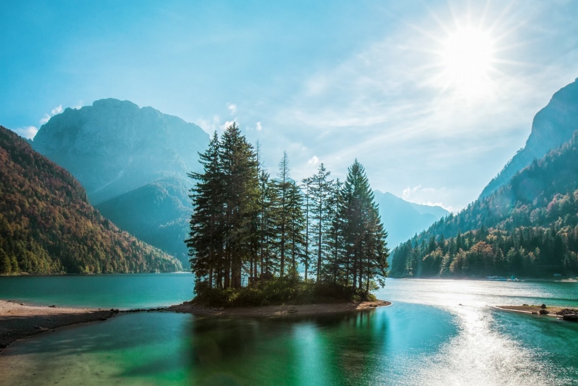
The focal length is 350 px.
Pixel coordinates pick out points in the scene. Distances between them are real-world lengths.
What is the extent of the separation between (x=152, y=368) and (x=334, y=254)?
37.9m

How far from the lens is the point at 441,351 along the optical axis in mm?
25161

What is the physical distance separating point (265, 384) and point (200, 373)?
14.4 feet

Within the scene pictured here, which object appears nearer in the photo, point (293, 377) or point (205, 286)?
point (293, 377)

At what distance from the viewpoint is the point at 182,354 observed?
2534 cm

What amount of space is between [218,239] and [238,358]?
26831 millimetres

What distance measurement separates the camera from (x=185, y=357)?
959 inches

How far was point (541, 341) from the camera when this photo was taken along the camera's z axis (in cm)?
2678

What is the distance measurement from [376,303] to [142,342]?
38.6 metres

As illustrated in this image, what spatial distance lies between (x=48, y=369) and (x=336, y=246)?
134ft

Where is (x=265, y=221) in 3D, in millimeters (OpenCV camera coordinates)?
(-3068, 4546, 52693)

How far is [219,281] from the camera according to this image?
52638 mm

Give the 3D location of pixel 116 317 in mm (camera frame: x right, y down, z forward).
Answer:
(-20350, 15477, 45083)

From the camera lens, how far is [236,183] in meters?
50.0

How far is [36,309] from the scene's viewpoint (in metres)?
49.6

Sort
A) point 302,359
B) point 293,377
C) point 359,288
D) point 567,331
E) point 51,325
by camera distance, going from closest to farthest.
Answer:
1. point 293,377
2. point 302,359
3. point 567,331
4. point 51,325
5. point 359,288

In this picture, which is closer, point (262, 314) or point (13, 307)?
point (262, 314)

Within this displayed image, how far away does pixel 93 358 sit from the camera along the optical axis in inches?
983

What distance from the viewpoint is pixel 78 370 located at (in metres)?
21.9

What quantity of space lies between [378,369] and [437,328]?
729 inches

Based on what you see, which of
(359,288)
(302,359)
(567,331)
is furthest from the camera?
(359,288)

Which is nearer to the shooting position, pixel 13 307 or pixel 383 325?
pixel 383 325

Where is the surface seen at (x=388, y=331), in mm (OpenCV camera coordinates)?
(10366, 14424, 34018)
